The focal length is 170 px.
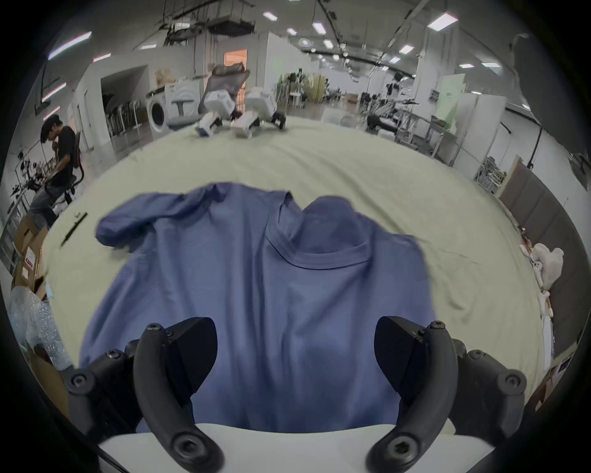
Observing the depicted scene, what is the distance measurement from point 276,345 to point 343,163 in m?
0.418

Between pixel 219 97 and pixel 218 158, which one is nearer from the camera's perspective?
pixel 218 158

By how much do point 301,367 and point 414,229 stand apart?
0.273 metres

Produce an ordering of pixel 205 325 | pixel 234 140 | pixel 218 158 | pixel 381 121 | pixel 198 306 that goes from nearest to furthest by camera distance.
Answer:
pixel 205 325
pixel 198 306
pixel 218 158
pixel 234 140
pixel 381 121

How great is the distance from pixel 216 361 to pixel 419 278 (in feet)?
0.801

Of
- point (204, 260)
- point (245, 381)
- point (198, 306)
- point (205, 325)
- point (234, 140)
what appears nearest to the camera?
point (205, 325)

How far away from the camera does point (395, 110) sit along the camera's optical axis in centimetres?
279.1

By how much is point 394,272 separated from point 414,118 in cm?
449.1

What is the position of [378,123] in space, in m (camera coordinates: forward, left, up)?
(2.905, -1.740, 2.374)

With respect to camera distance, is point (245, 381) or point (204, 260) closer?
point (245, 381)

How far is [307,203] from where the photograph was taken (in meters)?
0.272

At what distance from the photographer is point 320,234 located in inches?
8.25

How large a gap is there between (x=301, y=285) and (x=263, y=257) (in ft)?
0.167

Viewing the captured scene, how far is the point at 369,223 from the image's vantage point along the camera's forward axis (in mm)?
236

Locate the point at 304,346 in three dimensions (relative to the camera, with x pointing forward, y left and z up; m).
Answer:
(0.132, -0.008, -0.095)

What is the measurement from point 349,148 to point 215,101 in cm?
53.7

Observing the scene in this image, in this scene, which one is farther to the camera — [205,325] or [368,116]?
[368,116]

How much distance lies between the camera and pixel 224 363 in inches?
4.44

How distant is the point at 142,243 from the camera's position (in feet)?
0.594

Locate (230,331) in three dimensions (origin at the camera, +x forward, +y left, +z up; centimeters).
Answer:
(13.4, 5.8, -8.4)

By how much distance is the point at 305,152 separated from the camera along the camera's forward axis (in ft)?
1.417

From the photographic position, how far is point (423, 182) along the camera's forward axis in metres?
0.425

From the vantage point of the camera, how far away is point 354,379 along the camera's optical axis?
0.112 m
